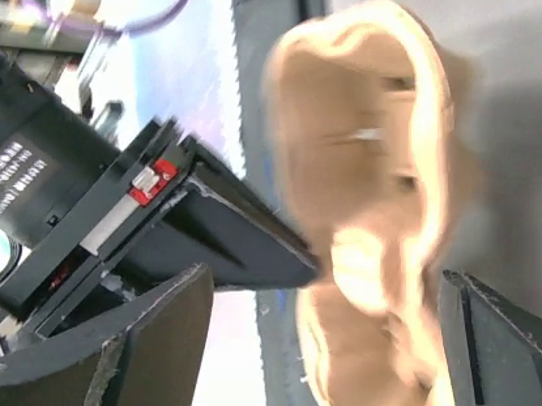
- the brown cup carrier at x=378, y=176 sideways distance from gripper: Right by 2.4 cm.
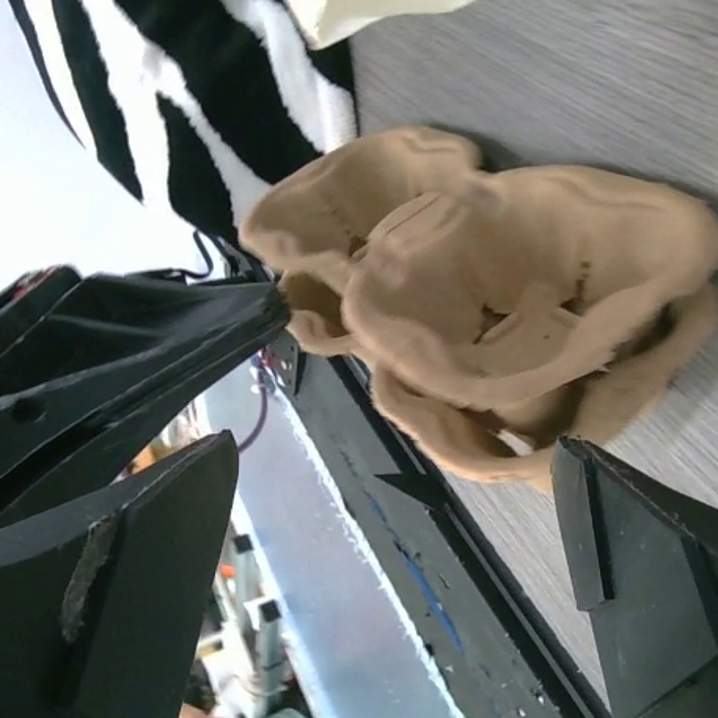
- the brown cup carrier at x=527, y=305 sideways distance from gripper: Right by 4.8 cm.
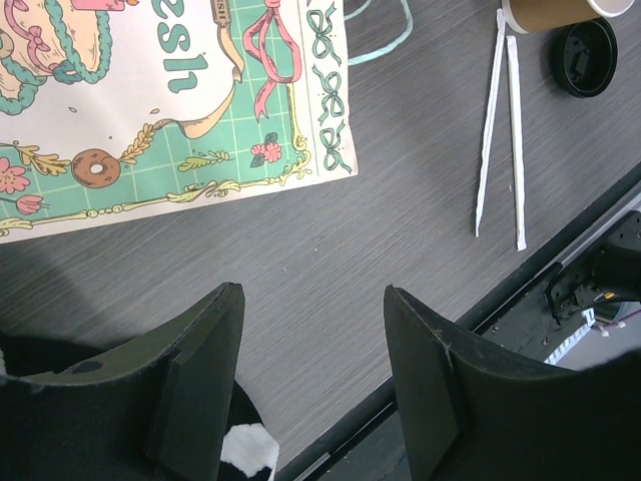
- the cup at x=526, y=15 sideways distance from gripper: Right by 21.4 cm.
